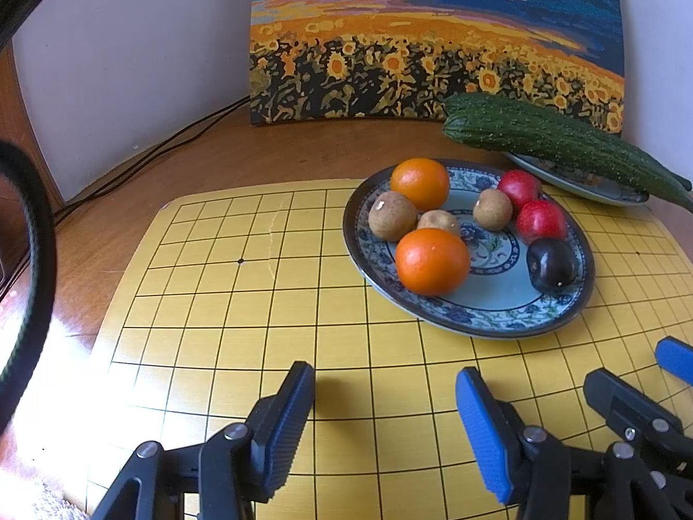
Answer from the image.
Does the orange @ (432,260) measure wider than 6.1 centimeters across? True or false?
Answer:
false
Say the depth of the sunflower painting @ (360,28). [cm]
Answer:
roughly 25.6 centimeters
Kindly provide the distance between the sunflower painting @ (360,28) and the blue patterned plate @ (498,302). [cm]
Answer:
roughly 32.2 centimeters
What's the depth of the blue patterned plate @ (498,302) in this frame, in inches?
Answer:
roughly 5.8 inches
